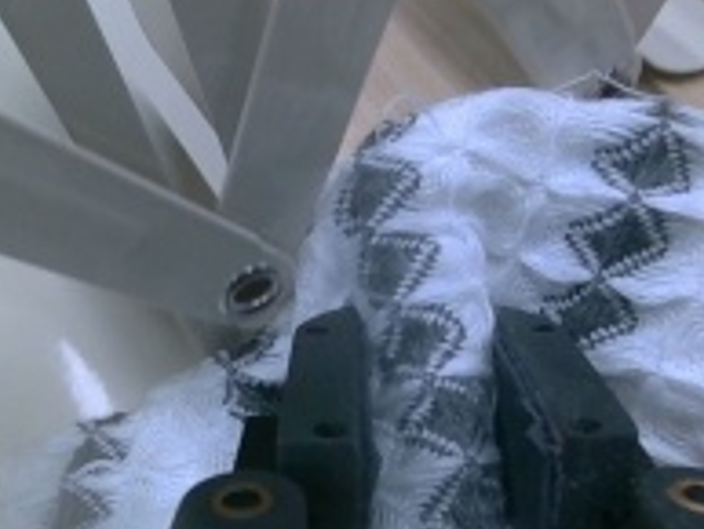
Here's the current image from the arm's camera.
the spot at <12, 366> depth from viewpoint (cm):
14.9
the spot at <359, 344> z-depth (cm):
8.9
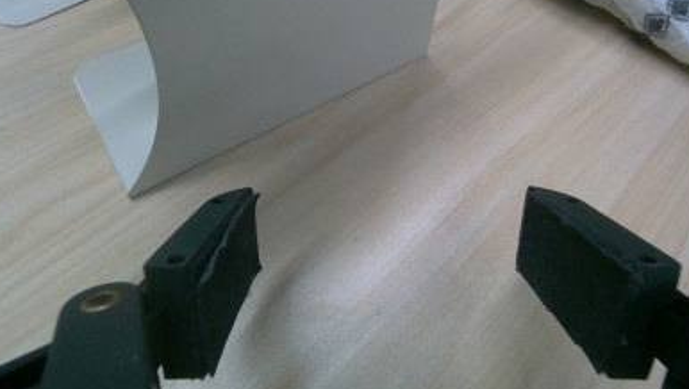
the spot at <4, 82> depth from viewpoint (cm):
17.0
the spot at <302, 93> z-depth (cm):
14.9
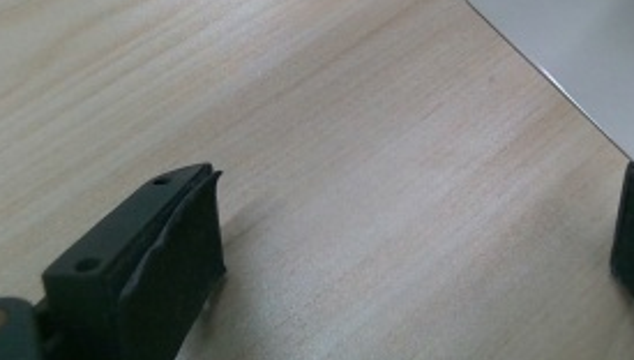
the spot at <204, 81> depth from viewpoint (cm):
12.9
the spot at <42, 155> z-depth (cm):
12.3
